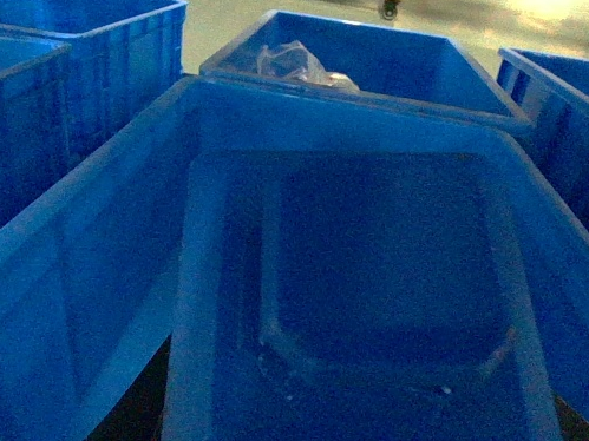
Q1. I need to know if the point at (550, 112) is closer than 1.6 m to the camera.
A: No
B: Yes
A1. B

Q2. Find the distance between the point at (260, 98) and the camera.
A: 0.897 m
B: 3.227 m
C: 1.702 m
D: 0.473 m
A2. D

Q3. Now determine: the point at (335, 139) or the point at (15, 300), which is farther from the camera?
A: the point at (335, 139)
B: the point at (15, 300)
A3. A

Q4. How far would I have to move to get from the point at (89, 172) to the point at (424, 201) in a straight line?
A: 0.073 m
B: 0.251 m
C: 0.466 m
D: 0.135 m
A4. B

